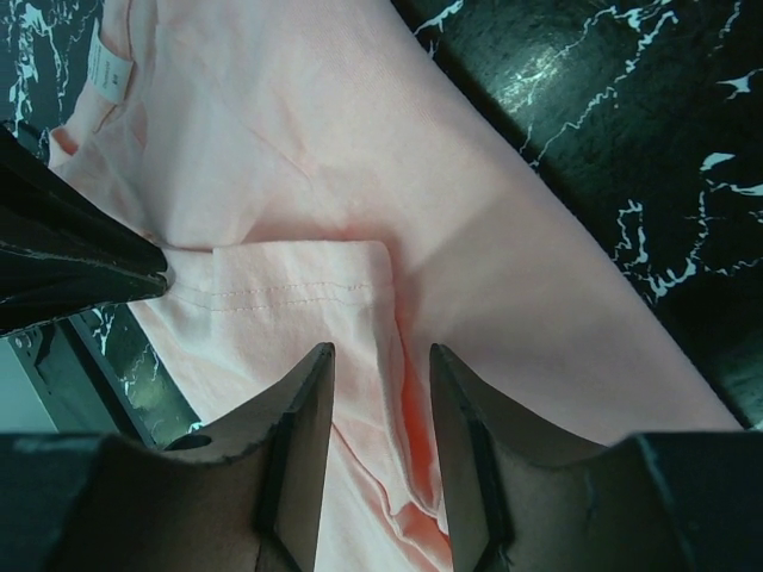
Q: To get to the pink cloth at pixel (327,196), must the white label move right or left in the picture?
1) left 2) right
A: 2) right
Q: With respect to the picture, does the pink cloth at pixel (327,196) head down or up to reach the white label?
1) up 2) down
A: 1) up
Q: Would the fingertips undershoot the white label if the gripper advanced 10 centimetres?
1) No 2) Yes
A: 2) Yes
